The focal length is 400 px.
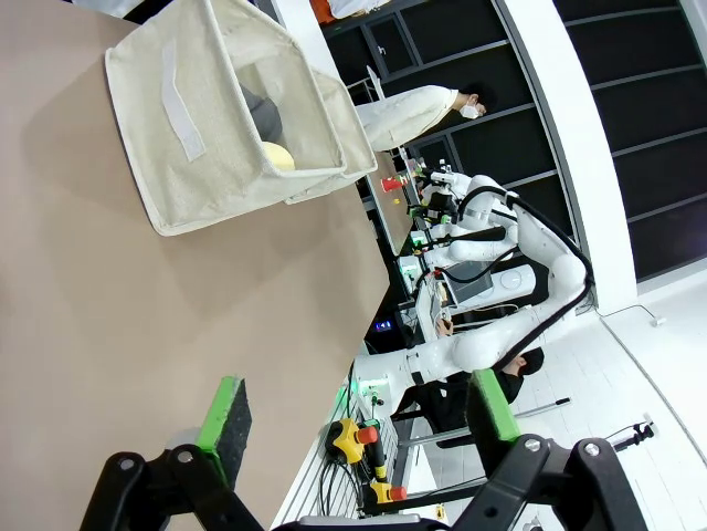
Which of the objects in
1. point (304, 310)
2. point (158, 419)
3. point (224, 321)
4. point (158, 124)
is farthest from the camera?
point (304, 310)

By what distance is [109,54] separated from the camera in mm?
317

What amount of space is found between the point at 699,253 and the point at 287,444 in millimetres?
5249

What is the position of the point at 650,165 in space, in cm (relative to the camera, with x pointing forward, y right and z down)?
(341.5, 323.9, -115.8)

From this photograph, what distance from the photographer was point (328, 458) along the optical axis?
2.685ft

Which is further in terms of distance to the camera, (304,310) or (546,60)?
(546,60)

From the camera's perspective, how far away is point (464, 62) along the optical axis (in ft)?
12.66

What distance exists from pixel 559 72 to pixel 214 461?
443.9 cm

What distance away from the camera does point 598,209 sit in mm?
3685

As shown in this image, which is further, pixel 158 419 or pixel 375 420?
pixel 375 420

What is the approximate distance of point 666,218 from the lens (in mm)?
3533

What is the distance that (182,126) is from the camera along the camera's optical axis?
318 mm

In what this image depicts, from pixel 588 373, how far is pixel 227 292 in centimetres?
363.0

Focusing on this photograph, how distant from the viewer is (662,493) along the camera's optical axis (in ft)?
5.32

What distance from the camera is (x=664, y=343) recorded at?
113.65 inches

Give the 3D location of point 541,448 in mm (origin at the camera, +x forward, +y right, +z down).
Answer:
(93, 51, 48)

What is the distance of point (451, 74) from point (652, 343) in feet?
11.35

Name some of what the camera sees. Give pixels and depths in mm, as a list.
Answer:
- dark grey roll [262, 108]: 503 mm
